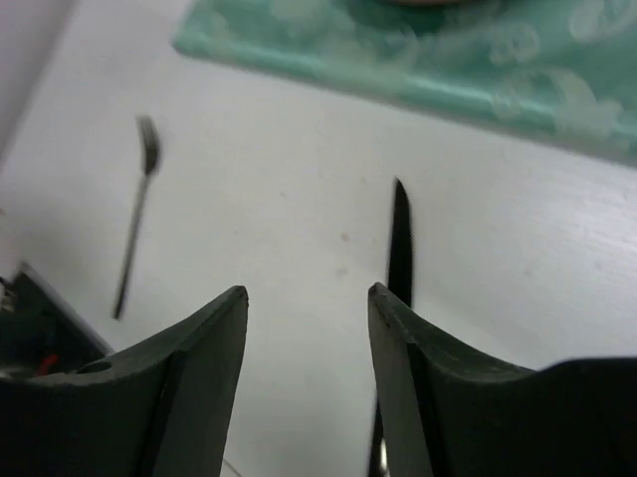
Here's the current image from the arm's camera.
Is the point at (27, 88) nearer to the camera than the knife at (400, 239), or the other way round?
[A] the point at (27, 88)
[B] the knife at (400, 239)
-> [B]
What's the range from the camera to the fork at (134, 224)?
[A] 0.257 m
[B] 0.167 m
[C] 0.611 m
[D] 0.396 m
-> [D]
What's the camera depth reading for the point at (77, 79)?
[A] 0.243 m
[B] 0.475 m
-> [B]
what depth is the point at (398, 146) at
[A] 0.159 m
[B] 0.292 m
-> [B]
